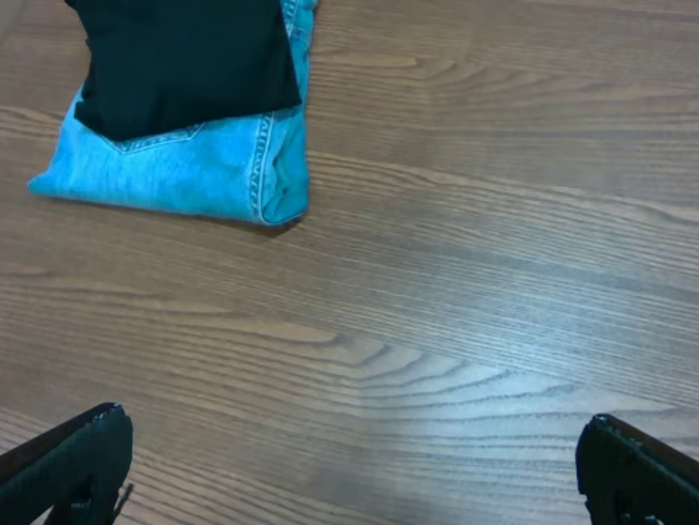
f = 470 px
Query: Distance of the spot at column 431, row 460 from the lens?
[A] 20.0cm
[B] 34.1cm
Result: B
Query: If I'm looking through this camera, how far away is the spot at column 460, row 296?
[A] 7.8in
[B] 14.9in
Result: B
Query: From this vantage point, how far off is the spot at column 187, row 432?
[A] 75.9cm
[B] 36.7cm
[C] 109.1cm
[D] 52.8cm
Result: B
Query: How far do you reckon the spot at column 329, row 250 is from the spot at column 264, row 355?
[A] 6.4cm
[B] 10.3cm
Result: B
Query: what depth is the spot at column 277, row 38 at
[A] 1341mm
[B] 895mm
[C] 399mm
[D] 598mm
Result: C
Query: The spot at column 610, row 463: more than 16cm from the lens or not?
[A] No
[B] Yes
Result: A
